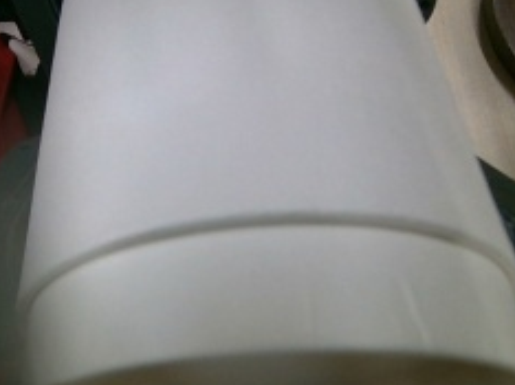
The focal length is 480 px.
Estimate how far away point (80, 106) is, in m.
0.072
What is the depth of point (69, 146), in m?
0.070
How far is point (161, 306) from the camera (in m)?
0.053
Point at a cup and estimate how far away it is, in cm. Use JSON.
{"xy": [254, 141], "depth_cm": 5.9}
